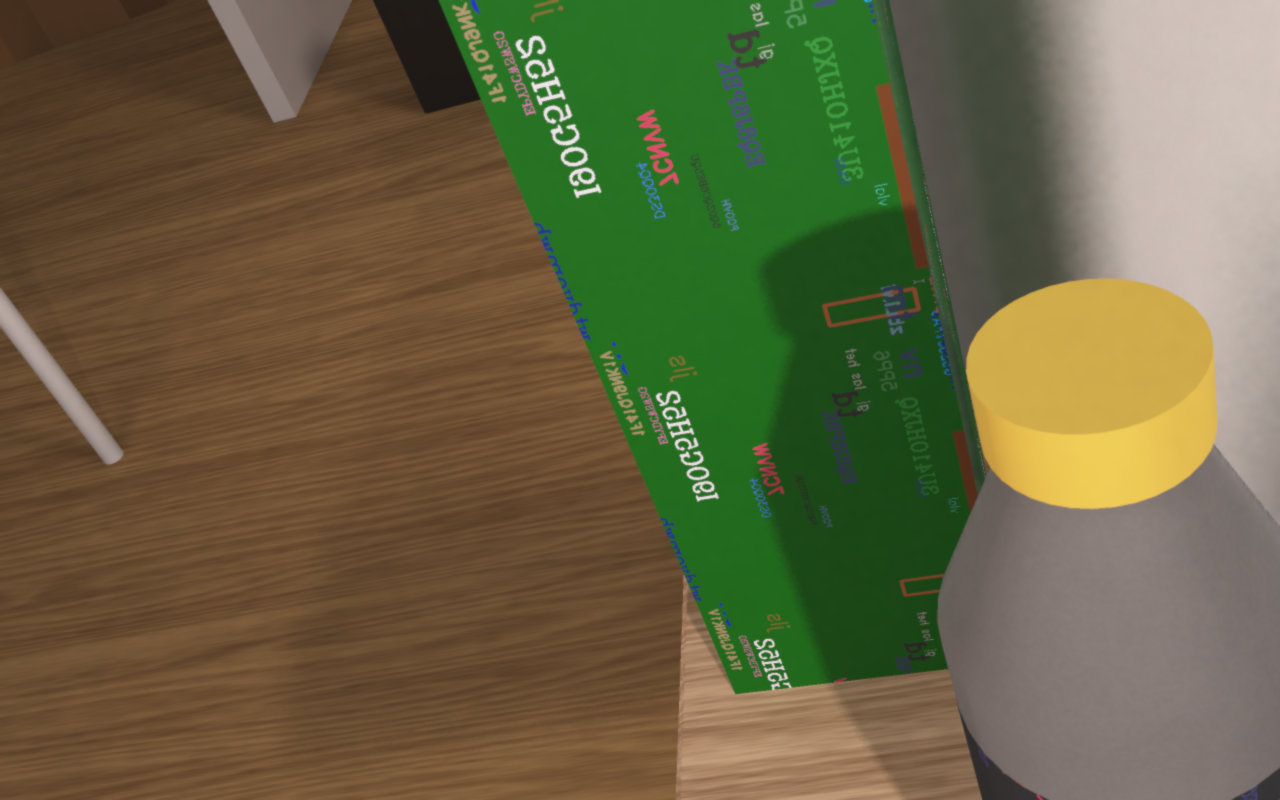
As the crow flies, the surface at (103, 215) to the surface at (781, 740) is 237cm.
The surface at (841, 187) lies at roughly 25cm from the camera.
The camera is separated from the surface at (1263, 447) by 26cm.
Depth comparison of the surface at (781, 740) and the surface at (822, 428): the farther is the surface at (781, 740).
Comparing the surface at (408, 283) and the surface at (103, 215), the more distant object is the surface at (103, 215).
